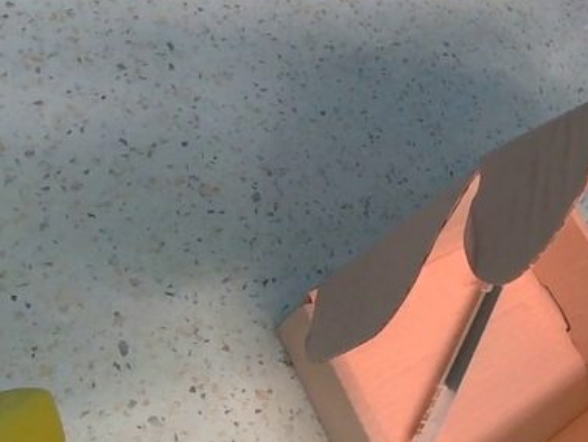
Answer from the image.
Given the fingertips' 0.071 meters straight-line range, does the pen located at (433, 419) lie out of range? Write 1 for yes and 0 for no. 1
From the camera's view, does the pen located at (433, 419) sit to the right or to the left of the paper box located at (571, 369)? left
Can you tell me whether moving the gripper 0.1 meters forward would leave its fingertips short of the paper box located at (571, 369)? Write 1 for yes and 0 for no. 1
